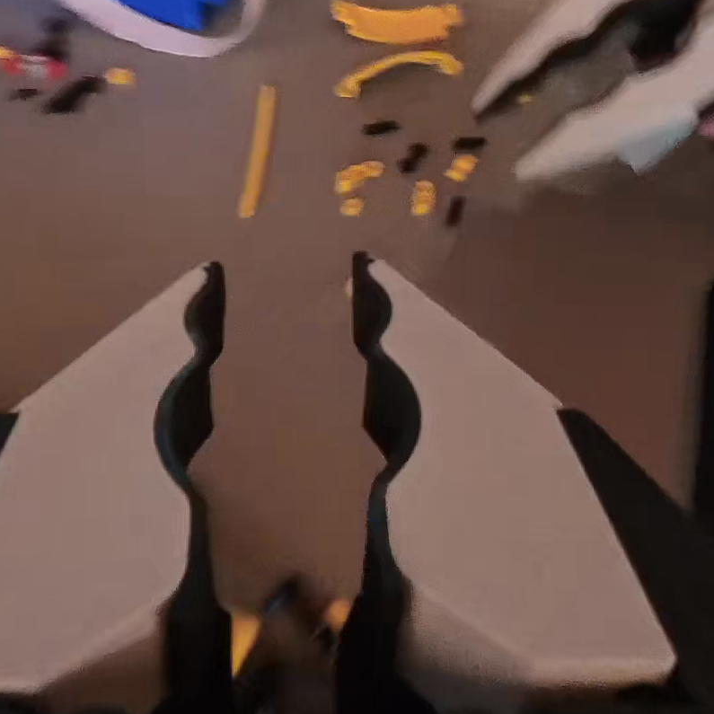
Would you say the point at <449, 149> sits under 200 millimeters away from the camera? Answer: No
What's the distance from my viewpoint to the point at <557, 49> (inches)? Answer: 11.2 inches
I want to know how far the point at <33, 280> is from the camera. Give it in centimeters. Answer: 31.3 centimeters
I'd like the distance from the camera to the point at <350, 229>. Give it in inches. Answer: 13.9 inches
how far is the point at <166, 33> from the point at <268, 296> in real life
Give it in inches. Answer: 6.9 inches
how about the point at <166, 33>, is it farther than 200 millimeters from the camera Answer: Yes
